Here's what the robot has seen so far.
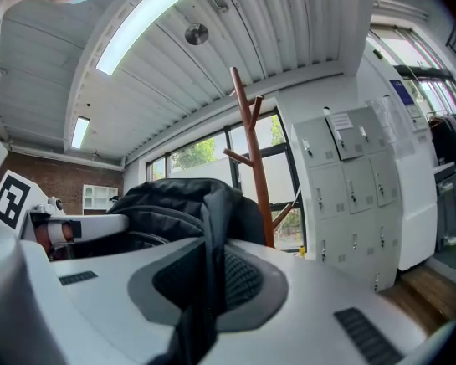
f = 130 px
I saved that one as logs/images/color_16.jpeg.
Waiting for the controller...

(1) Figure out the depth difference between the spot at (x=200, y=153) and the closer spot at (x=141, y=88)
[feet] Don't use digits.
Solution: Four feet.
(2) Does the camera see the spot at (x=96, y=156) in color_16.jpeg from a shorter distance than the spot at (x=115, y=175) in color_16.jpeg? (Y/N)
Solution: Y.
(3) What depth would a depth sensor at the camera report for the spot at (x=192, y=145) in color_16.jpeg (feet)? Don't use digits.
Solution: Eight feet.
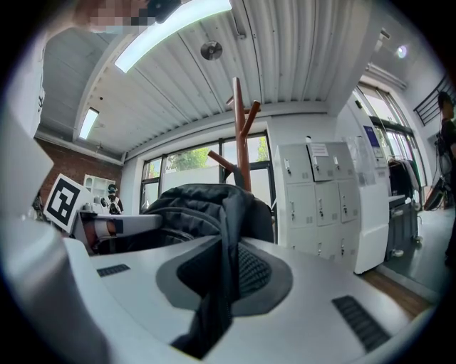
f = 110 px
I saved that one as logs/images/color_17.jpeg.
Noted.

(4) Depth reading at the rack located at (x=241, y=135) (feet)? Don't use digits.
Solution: One foot.
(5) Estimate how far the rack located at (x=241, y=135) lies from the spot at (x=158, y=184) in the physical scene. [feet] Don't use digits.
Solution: Ten feet.
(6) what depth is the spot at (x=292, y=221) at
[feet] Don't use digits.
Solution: Three feet.
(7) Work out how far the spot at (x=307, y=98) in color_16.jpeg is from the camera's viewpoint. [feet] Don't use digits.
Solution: Five feet.
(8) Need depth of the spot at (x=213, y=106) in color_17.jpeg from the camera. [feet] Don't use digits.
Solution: Six feet.
